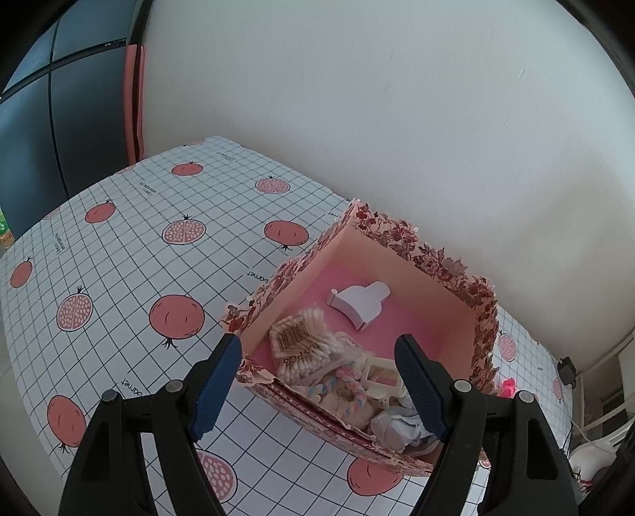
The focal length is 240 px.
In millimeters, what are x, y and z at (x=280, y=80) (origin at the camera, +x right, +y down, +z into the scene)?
(-89, -481, 466)

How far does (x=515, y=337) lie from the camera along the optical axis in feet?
1.25

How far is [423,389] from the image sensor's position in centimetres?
7.7

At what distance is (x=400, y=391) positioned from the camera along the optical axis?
0.685ft

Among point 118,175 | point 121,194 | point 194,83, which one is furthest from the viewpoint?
point 194,83

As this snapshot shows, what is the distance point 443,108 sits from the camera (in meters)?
0.34

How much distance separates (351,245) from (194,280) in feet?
0.71

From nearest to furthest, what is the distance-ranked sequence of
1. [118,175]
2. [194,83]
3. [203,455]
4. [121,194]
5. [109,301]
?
[203,455], [109,301], [121,194], [118,175], [194,83]

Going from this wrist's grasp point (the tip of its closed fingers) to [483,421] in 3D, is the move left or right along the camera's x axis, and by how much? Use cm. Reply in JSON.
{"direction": "right", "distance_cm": 5.0}

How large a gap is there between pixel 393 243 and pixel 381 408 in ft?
0.65

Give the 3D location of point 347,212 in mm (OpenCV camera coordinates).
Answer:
(36, -70, 275)

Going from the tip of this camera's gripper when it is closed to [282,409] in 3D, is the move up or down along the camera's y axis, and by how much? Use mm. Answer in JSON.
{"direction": "down", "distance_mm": 88}

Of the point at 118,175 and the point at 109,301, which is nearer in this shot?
the point at 109,301

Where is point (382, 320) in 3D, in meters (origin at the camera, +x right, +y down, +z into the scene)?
(0.091, 0.064, 0.320)

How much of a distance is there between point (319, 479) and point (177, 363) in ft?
0.62

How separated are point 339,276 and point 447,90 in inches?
16.16

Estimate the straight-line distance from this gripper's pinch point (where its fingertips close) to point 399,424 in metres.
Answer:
0.13

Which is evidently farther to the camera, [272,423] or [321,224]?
[321,224]

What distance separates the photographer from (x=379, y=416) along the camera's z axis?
0.19 m

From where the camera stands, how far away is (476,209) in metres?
0.41

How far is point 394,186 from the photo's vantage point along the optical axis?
491mm

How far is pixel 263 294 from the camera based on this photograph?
0.18m

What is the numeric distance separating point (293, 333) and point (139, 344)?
0.18 metres

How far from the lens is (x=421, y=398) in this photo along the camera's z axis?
0.08m

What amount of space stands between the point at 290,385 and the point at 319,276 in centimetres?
16.6

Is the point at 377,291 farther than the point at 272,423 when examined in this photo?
Yes

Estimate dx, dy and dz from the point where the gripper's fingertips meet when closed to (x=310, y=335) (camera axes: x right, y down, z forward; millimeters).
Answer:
(-6, 27, 106)
